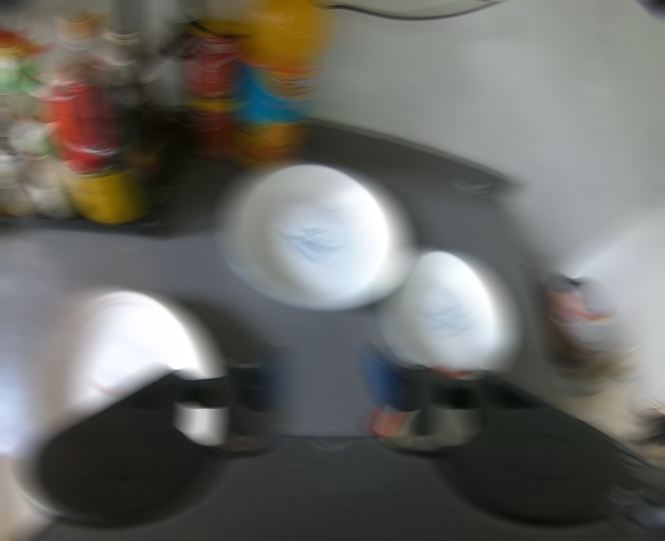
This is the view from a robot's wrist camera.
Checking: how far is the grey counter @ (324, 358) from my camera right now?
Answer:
31.5 centimeters
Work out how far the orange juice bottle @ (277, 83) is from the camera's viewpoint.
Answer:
28.5 centimeters
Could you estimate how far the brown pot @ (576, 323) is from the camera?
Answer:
61.9 centimeters
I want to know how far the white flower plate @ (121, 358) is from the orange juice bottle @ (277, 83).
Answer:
33.0 centimeters
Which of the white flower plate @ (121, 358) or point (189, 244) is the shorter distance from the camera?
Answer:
The white flower plate @ (121, 358)
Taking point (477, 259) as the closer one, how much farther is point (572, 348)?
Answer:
17.0 centimeters
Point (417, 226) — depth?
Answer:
43.8 centimeters
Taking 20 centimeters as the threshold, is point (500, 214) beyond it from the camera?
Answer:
Yes
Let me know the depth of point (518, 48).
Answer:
28.4 centimeters
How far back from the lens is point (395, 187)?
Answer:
46.6 centimeters
